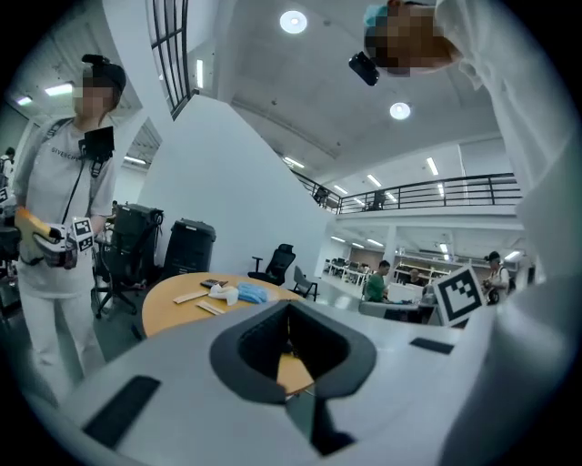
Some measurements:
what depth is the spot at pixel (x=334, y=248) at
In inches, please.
287.2 inches or so.
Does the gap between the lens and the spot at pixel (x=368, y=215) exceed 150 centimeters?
Yes
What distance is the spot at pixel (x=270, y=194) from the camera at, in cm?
260.8 centimeters from the camera.
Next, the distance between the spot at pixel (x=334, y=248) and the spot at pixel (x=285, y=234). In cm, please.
Roughly 518.1 centimeters in a straight line.
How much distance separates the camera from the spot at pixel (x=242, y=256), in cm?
239.2 centimeters, roughly.
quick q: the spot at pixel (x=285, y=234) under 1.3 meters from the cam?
No
